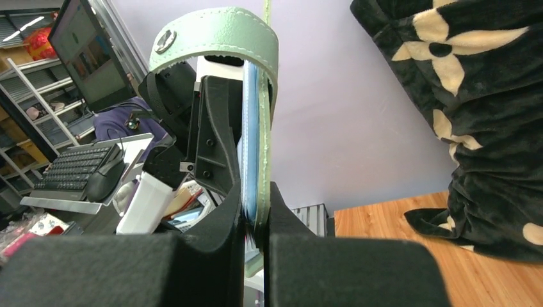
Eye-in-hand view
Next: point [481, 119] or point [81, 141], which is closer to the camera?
Point [481, 119]

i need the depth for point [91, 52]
0.558 meters

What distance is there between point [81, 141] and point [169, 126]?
4.304 meters

